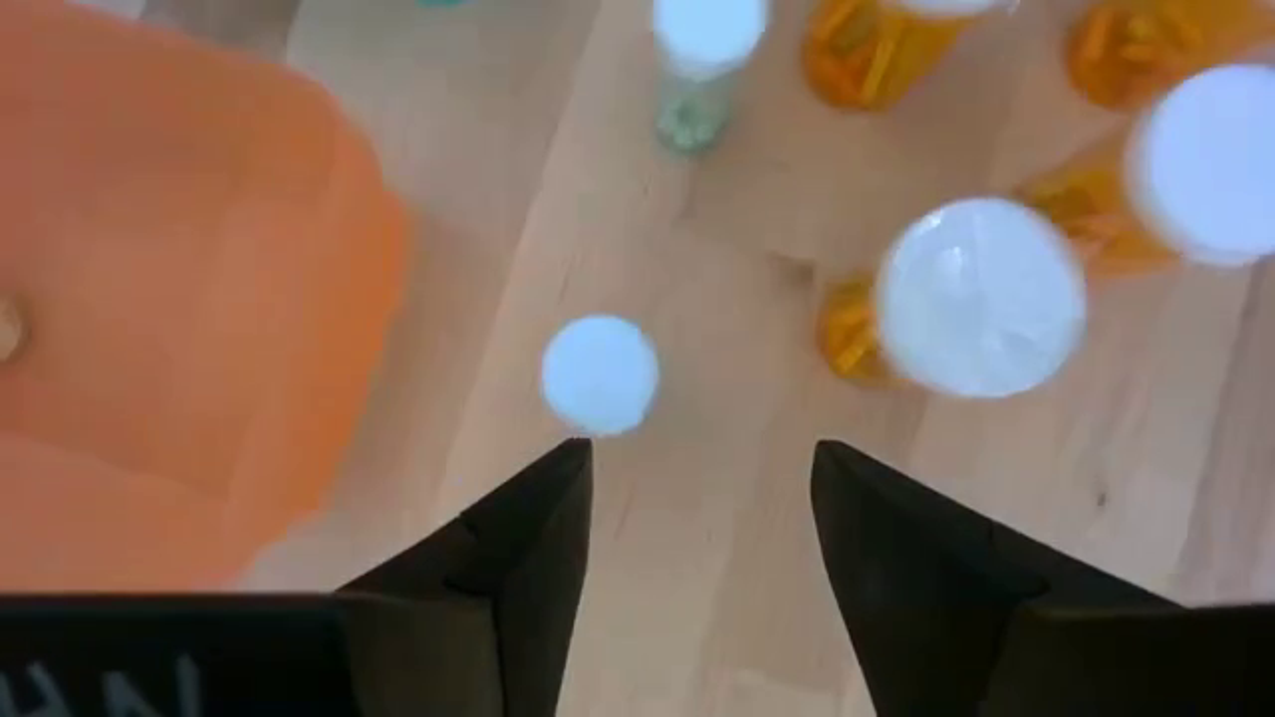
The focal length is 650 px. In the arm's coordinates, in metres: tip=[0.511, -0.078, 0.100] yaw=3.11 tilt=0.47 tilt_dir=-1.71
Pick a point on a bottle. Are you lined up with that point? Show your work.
Bottle: at (1158, 200)
Going straight down, the gripper lands at: (660, 461)
Error right in the image ≈ 0.113 m
Error up in the image ≈ 0.062 m
Image right, in the arm's axes = (cos(yaw), sin(yaw)) = (cos(3.11), sin(3.11)) = (-1.000, 0.032)
Image up, in the arm's axes = (-sin(yaw), cos(yaw)) = (-0.032, -1.000)
Move = error right * image right + error up * image up = 0.113 * (-1.000, 0.032) + 0.062 * (-0.032, -1.000) = (-0.115, -0.058) m
Goal = tip + move = (0.511, -0.078) + (-0.115, -0.058) = (0.396, -0.136) m
Distance to move = sqrt((-0.115)^2 + (-0.058)^2) = 0.129 m
Lined up (within 0.02 m)? 0.129 >= 0.02, so no
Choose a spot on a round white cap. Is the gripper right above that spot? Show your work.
Round white cap: at (600, 367)
Going straight down, the gripper lands at: (660, 461)
Error right in the image ≈ -0.018 m
Error up in the image ≈ 0.023 m
Image right, in the arm's axes = (cos(yaw), sin(yaw)) = (cos(3.11), sin(3.11)) = (-1.000, 0.032)
Image up, in the arm's axes = (-sin(yaw), cos(yaw)) = (-0.032, -1.000)
Move = error right * image right + error up * image up = -0.018 * (-1.000, 0.032) + 0.023 * (-0.032, -1.000) = (0.017, -0.024) m
Goal = tip + move = (0.511, -0.078) + (0.017, -0.024) = (0.528, -0.102) m
Distance to move = sqrt(0.017^2 + (-0.024)^2) = 0.029 m
Lined up (within 0.02 m)? 0.029 >= 0.02, so no
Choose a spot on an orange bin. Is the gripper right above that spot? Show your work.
Orange bin: at (206, 222)
Going straight down, the gripper lands at: (660, 461)
Error right in the image ≈ -0.147 m
Error up in the image ≈ 0.078 m
Image right, in the arm's axes = (cos(yaw), sin(yaw)) = (cos(3.11), sin(3.11)) = (-1.000, 0.032)
Image up, in the arm's axes = (-sin(yaw), cos(yaw)) = (-0.032, -1.000)
Move = error right * image right + error up * image up = -0.147 * (-1.000, 0.032) + 0.078 * (-0.032, -1.000) = (0.145, -0.083) m
Goal = tip + move = (0.511, -0.078) + (0.145, -0.083) = (0.656, -0.161) m
Distance to move = sqrt(0.145^2 + (-0.083)^2) = 0.167 m
Lined up (within 0.02 m)? 0.167 >= 0.02, so no
